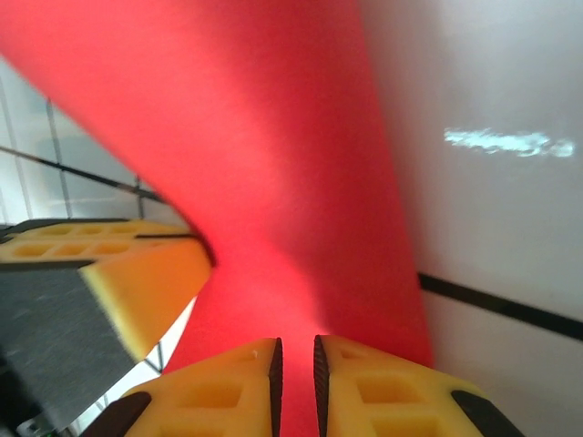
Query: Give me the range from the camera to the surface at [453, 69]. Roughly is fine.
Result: 7 cm.
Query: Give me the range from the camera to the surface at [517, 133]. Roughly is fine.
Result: 6 cm.
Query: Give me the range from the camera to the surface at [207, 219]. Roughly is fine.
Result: 12 cm.
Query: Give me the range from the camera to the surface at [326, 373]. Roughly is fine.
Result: 7 cm.
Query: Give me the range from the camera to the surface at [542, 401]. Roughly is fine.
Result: 7 cm.
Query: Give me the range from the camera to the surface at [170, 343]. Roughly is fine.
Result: 18 cm.
